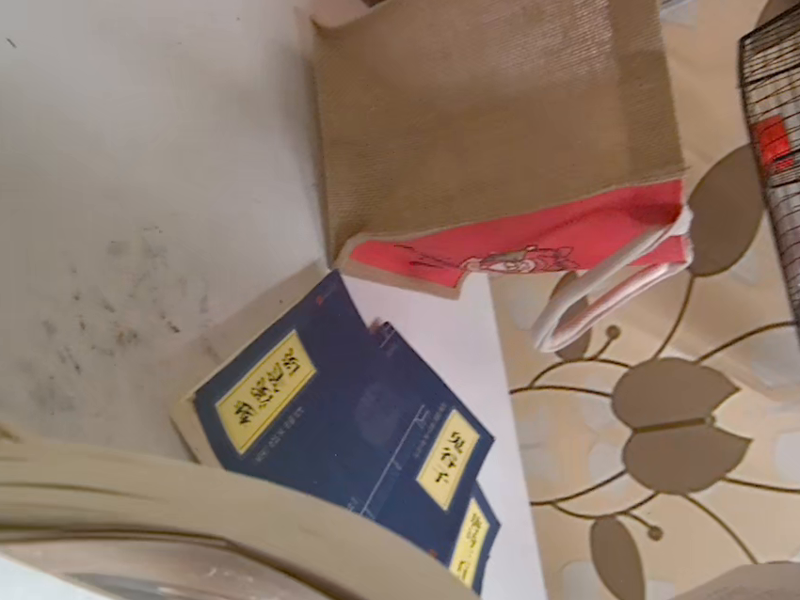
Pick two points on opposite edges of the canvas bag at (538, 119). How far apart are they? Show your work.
Actual span: about 23.7 cm
Endpoints: (322, 149), (672, 102)
Span in the image = sqrt((672 - 322)^2 + (149 - 102)^2) = 353 px
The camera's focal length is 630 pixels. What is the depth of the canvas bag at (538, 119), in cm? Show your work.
Distance from the camera = focal length * actual span / span in the image = 630 * 23.7 / 353 = 42.3 cm
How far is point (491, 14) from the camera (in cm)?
42.6
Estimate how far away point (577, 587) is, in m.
0.79
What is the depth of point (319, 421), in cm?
38.3
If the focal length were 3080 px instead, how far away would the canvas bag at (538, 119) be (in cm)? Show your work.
Distance from the camera = focal length * actual span / span in the image = 3080 * 23.7 / 353 = 206.8 cm
